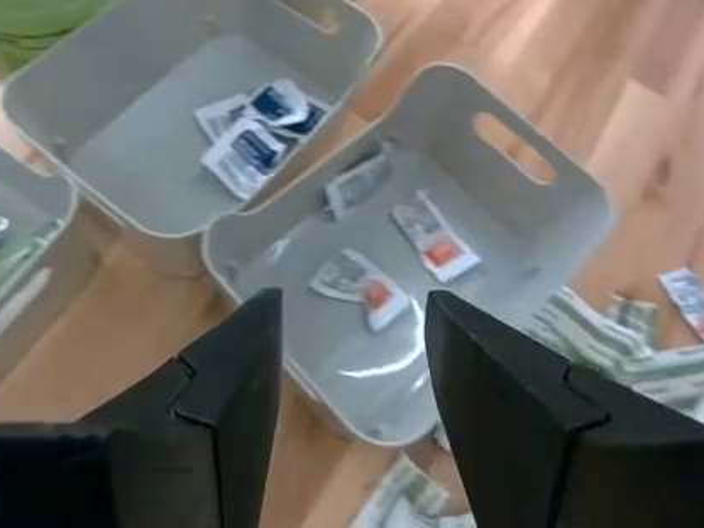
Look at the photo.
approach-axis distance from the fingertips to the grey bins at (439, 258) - 23 cm
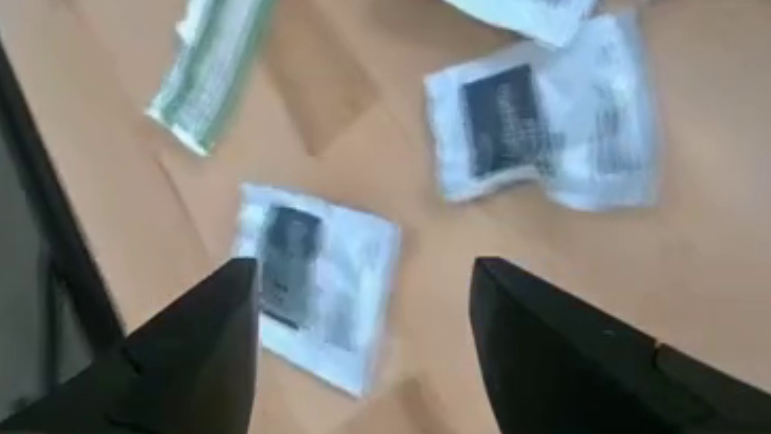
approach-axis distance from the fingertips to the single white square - 8 cm
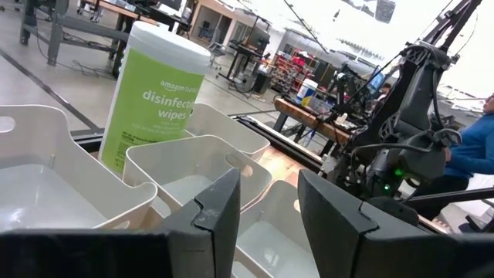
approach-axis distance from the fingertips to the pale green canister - 21 cm
